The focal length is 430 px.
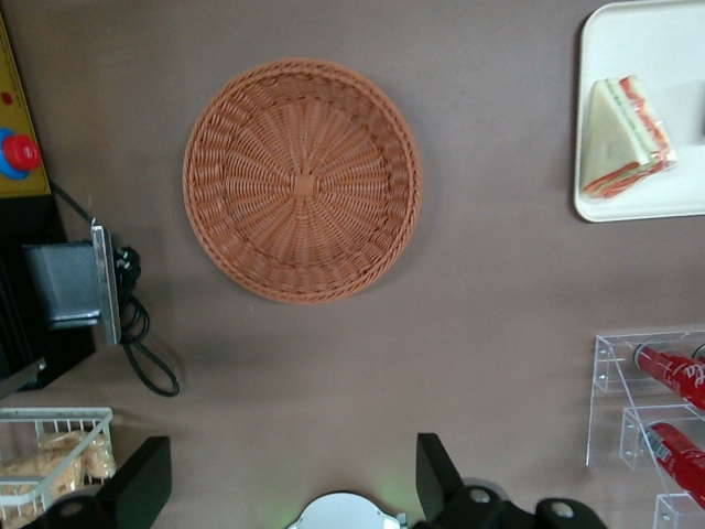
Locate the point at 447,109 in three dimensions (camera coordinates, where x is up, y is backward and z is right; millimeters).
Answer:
(208, -553, 120)

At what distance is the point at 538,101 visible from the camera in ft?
1.81

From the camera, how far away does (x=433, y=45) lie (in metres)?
0.54

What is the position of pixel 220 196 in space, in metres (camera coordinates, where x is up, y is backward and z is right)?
(0.097, -0.562, -0.177)

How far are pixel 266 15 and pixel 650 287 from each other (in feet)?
2.10

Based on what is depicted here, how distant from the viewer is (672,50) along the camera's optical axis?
0.54m

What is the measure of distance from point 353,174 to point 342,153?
30mm

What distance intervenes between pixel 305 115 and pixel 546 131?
12.45 inches

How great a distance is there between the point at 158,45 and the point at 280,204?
0.814 ft

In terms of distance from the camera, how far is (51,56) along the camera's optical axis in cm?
53.8

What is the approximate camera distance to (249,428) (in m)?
0.66

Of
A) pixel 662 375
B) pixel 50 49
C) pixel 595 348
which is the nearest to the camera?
pixel 50 49

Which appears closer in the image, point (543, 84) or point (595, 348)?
point (543, 84)

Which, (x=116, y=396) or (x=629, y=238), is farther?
(x=116, y=396)

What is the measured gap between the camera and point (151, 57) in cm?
53.8

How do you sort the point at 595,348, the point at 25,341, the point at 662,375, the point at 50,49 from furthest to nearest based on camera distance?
the point at 595,348, the point at 662,375, the point at 50,49, the point at 25,341

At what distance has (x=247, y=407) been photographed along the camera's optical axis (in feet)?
2.15

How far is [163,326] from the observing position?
62.3cm

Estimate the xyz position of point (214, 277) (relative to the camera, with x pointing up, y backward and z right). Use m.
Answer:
(-0.010, -0.605, -0.200)

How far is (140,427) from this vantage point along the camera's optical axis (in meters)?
0.66

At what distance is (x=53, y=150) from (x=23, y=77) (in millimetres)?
91

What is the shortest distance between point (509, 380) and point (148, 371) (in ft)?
1.79

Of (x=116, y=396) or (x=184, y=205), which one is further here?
(x=116, y=396)
